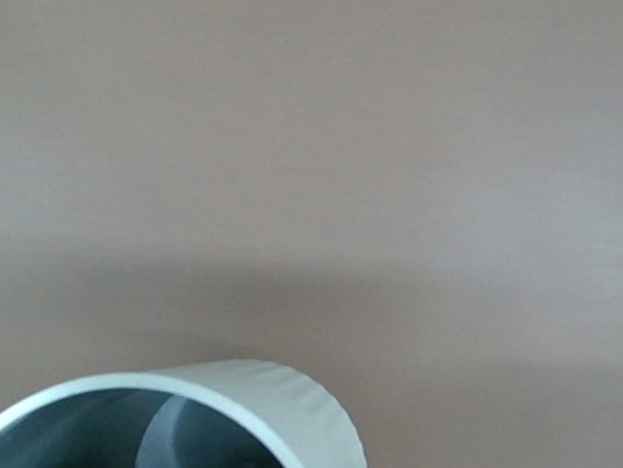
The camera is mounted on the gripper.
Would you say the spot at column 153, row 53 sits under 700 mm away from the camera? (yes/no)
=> Yes.
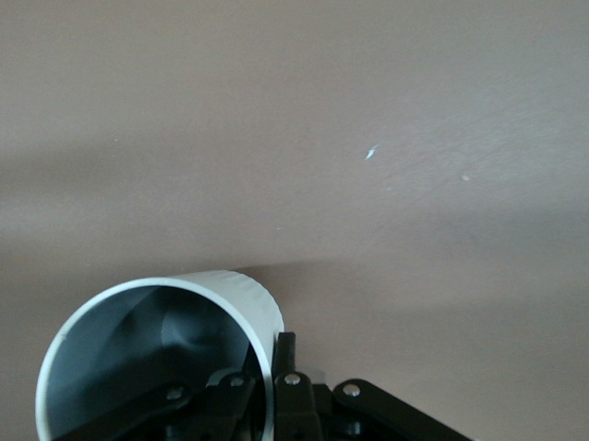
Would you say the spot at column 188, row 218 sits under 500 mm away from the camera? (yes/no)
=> Yes.
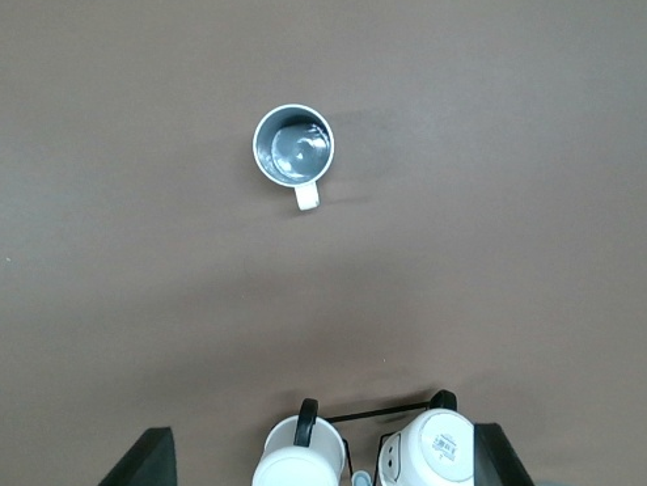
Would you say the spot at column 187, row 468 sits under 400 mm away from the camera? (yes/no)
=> No.
